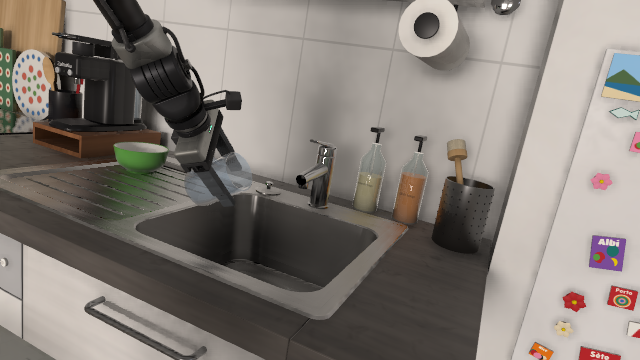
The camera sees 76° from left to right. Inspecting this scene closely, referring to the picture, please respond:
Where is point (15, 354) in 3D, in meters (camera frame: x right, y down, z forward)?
(-0.139, 0.079, 0.186)

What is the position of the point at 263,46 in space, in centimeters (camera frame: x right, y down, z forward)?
(-15.9, -37.6, 114.8)

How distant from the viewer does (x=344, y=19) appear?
3.415 ft

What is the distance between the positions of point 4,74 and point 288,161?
1204mm

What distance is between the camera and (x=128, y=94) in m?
1.204

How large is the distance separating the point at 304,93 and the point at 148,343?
0.750m

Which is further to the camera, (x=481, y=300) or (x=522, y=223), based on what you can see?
(x=522, y=223)

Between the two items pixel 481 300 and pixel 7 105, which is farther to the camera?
pixel 7 105

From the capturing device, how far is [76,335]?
680mm

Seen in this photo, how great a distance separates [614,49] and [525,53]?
0.773 feet

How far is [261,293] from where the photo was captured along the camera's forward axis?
0.549 meters

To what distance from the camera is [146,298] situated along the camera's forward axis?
557 millimetres

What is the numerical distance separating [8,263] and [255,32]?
800 millimetres

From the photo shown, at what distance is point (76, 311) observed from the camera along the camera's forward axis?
2.202ft

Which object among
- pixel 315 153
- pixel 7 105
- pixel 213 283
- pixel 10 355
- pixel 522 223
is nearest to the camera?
pixel 10 355

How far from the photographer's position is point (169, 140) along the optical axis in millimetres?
1341

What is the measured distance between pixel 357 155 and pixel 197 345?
2.126 feet

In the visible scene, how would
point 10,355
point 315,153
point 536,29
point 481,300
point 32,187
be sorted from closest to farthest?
point 10,355 < point 481,300 < point 32,187 < point 536,29 < point 315,153

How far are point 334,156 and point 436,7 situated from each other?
387mm

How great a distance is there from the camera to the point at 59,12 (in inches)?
56.72

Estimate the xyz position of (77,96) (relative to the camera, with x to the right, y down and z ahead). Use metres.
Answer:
(-0.748, -0.258, 1.258)

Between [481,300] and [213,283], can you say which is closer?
[213,283]

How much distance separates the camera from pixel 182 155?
2.178ft
